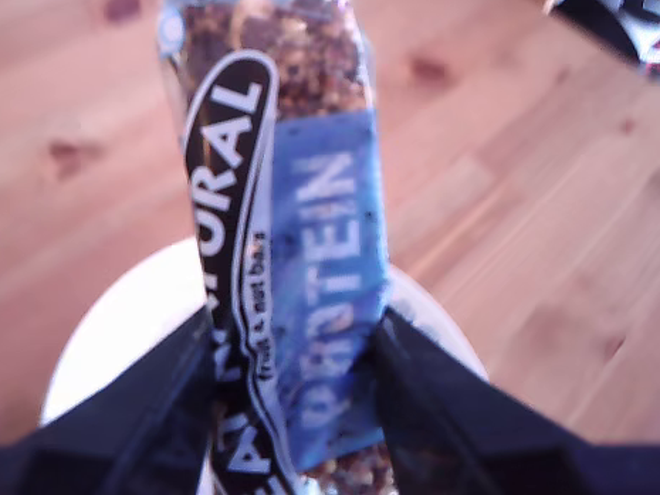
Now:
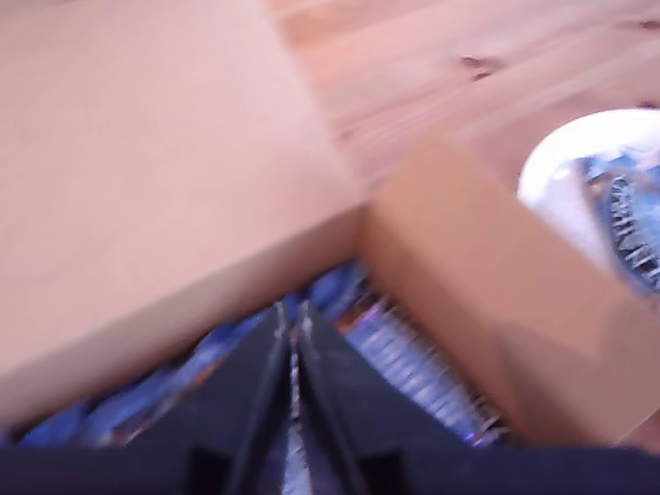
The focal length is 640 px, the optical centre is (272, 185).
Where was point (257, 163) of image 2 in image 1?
out of view
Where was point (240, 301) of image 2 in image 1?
out of view
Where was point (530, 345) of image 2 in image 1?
out of view
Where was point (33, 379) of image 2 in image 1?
out of view
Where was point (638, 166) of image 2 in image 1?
hidden
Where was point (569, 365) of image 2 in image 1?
out of view
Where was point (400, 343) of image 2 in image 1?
out of view
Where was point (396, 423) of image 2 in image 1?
on the gripper
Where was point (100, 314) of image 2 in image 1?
out of view
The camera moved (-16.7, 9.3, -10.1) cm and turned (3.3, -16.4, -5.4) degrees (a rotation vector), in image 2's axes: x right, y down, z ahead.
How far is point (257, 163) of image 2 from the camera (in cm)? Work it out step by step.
In image 1: out of view, so can't triangulate
Depth ≈ 29.2 cm
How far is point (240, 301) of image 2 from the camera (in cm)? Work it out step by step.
In image 1: out of view, so can't triangulate
Depth ≈ 30.1 cm
